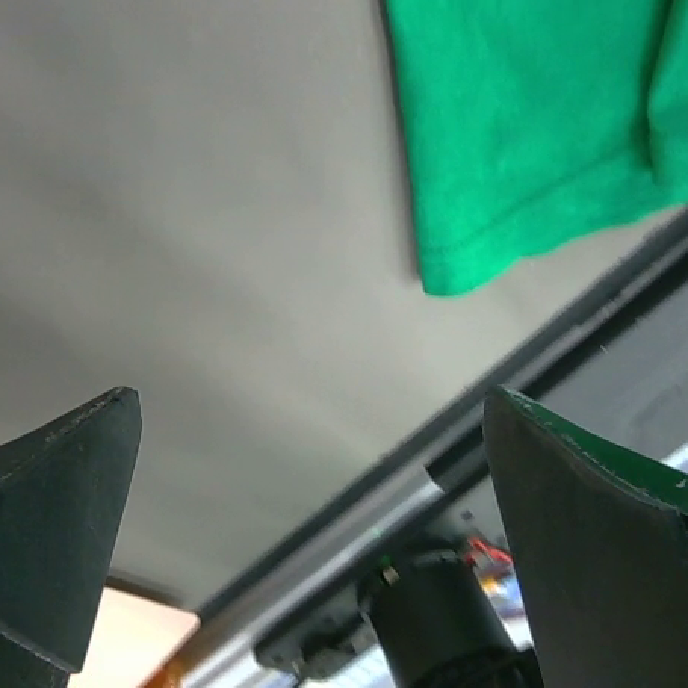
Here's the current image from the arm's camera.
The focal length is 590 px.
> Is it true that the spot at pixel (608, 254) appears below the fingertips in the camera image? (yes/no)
No
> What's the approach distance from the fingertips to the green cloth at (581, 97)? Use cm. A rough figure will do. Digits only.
11
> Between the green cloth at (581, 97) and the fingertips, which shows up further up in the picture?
The green cloth at (581, 97)
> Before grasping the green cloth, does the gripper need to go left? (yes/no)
No
